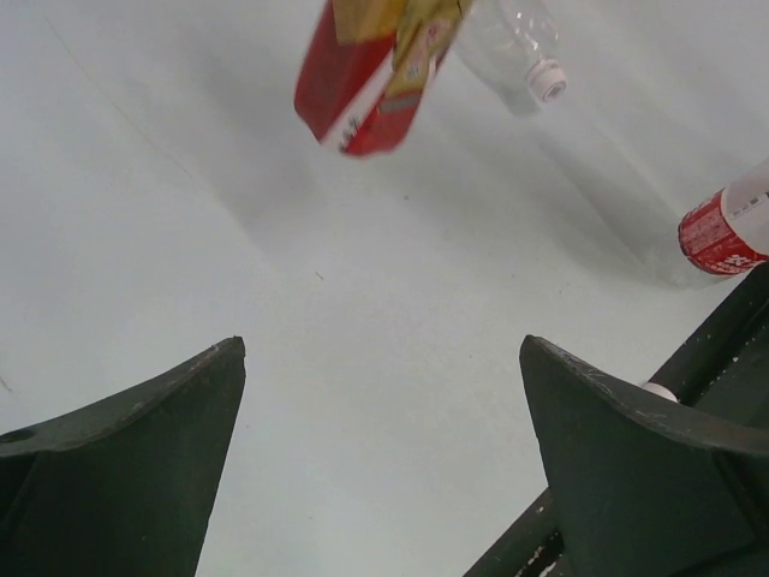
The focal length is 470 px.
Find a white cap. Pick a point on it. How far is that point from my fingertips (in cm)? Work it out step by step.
Where the fingertips would meet: at (382, 348), depth ≈ 14.9 cm
White cap: at (546, 78), depth ≈ 41.8 cm
Forward = object depth - fingertip depth = 41.8 - 14.9 = 26.9 cm
Right of the fingertips ≈ 14.3 cm
Down from the fingertips ≈ -20.9 cm
Distance = √(forward² + right² + down²) = √(26.9² + 14.3² + (-20.9)²) = 36.9 cm
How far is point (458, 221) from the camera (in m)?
0.409
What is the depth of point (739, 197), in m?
0.315
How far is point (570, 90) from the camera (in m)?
0.470
